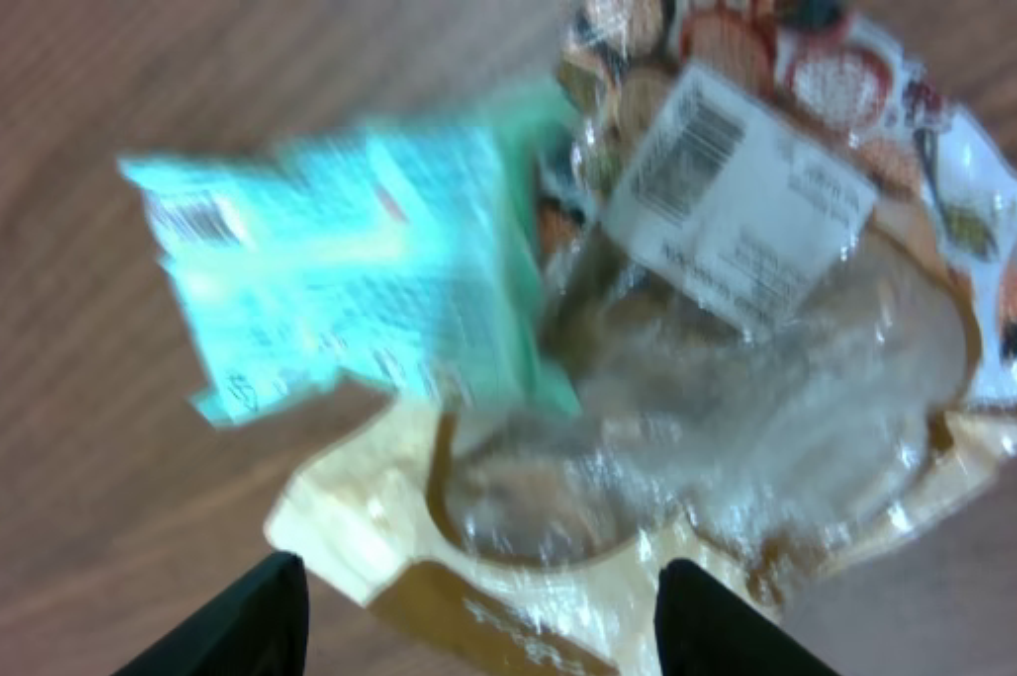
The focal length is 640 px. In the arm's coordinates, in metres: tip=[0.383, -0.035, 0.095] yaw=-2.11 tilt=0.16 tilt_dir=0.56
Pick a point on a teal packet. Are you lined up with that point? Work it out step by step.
Teal packet: at (349, 263)
Spot straight below the gripper: (533, 380)
Offset right in the picture ≈ -0.048 m
Offset up in the picture ≈ 0.031 m
Picture right, in the arm's axes = (cos(yaw), sin(yaw)) = (cos(-2.11), sin(-2.11)) = (-0.513, -0.858)
Picture up, in the arm's axes = (-sin(yaw), cos(yaw)) = (0.858, -0.513)
Move = offset right × picture right + offset up × picture up = -0.048 × (-0.513, -0.858) + 0.031 × (0.858, -0.513) = (0.051, 0.025) m
New position = tip + move = (0.383, -0.035) + (0.051, 0.025) = (0.434, -0.010) m
Distance to move = √(0.051² + 0.025²) = 0.057 m
Lined up (within 0.02 m)? 0.057 ≥ 0.02, so no
